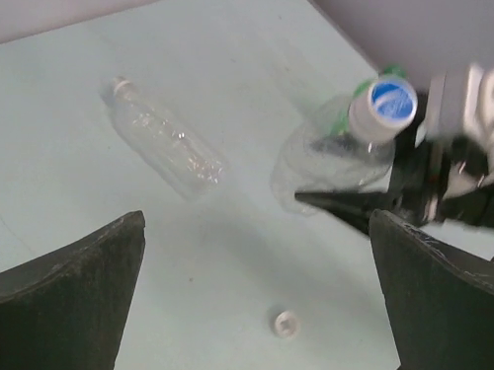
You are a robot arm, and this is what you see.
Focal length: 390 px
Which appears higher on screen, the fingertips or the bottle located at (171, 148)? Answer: the bottle located at (171, 148)
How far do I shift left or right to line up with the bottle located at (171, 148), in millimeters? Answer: left 128 mm
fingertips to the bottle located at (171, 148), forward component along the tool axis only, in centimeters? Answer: 30.8 cm
